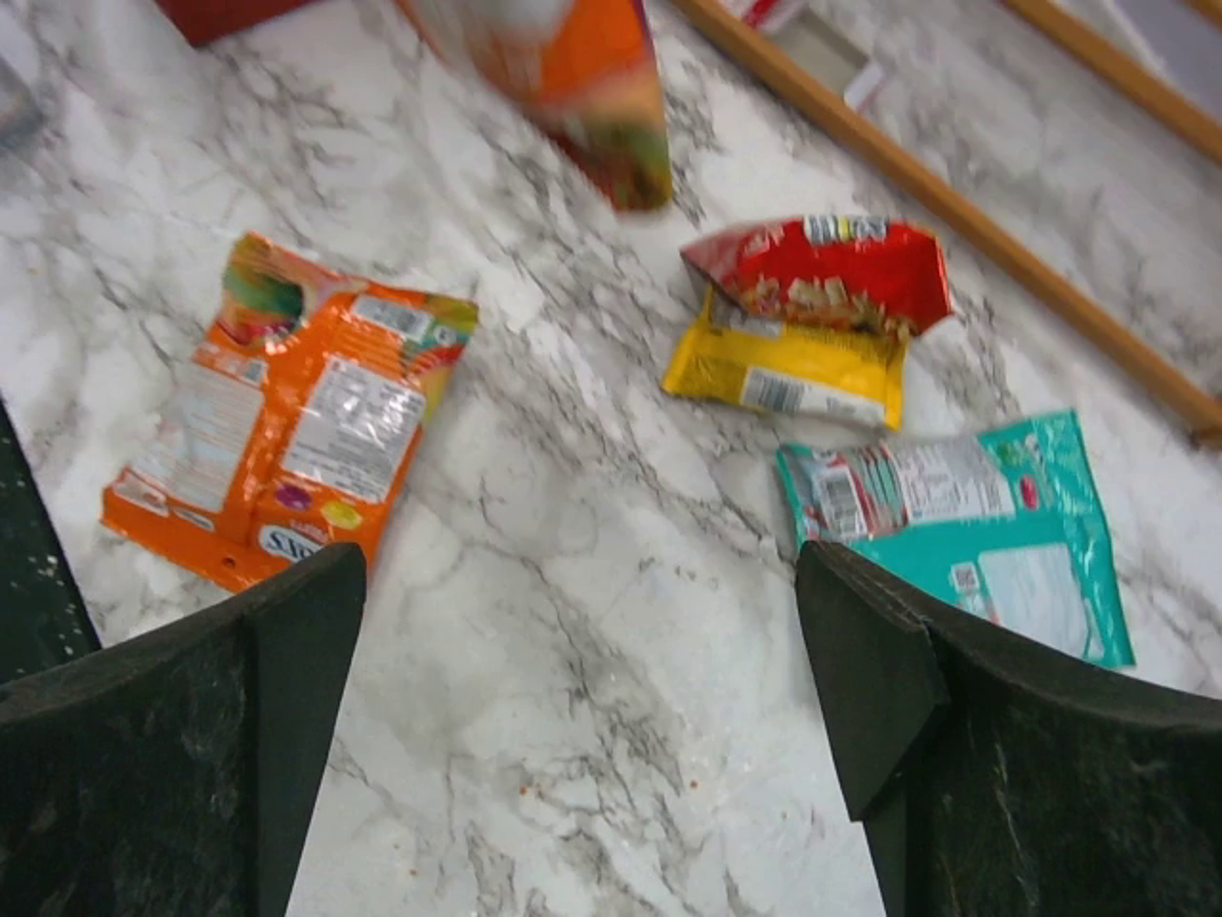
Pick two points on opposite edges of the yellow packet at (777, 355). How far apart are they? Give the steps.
Actual size ≈ 11.7 cm
Endpoints: (682, 338), (900, 377)
Apparent size = sqrt((900 - 682)^2 + (377 - 338)^2) = 221 px
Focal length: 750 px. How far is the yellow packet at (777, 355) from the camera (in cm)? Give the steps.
Distance from the camera = focal length * actual size / apparent size = 750 * 11.7 / 221 = 39.7 cm
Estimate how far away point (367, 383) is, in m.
0.359
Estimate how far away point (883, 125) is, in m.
0.473
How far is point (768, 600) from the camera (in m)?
0.385
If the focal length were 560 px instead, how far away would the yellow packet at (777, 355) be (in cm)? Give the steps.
Distance from the camera = focal length * actual size / apparent size = 560 * 11.7 / 221 = 29.6 cm
